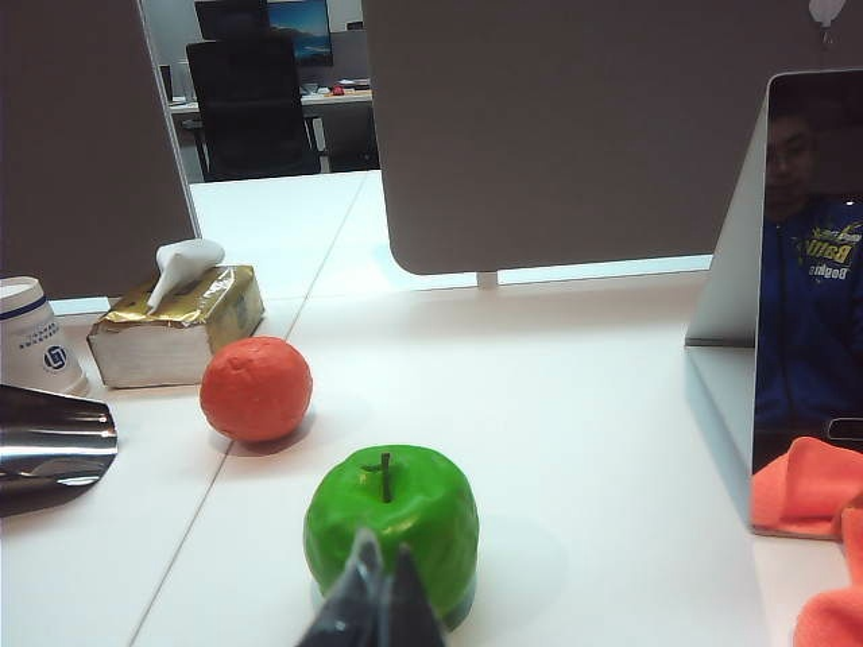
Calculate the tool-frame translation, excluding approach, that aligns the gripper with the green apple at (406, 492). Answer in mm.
8 millimetres left; 111 millimetres down
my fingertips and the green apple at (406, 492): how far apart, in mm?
171 millimetres
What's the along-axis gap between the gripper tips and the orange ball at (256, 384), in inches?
10.1 inches
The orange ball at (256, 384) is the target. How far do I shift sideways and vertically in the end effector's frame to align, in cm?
11.1 centimetres left; 14.2 centimetres down
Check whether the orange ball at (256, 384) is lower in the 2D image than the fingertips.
no
